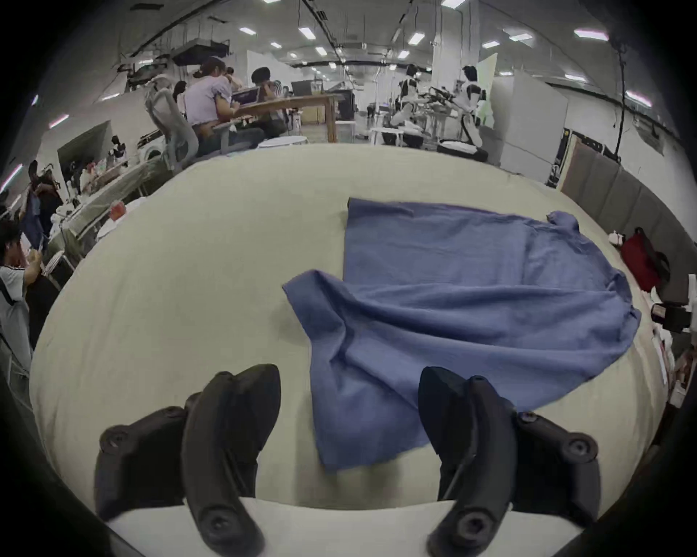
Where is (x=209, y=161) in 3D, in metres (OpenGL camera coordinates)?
(-0.618, 0.522, -0.681)

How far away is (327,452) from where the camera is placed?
0.095 meters

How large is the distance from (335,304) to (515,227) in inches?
13.61

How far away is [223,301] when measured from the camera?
0.174 metres

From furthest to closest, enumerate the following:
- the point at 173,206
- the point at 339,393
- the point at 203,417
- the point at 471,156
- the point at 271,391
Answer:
the point at 471,156
the point at 173,206
the point at 339,393
the point at 271,391
the point at 203,417

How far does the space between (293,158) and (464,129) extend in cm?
285.0

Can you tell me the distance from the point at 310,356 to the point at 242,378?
66mm

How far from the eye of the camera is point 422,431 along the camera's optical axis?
0.104 m

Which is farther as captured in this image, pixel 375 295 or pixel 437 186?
pixel 437 186

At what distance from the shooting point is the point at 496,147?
6.917 feet

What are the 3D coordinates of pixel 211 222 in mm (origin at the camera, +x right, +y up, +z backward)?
(-225, 92, -281)

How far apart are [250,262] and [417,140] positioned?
12.009 feet

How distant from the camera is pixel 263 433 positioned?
0.076 meters

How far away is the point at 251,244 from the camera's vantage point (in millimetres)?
234

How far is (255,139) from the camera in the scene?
128.5cm

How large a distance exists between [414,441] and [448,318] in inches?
3.88

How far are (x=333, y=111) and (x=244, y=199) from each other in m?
1.577

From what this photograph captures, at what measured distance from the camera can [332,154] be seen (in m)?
0.565

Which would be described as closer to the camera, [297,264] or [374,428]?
[374,428]

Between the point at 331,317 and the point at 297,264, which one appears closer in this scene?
the point at 331,317

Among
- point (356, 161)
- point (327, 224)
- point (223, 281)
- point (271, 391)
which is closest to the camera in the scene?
point (271, 391)

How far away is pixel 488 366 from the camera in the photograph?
134 millimetres

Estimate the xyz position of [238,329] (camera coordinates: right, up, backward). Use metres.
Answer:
(-0.092, -0.042, -0.154)
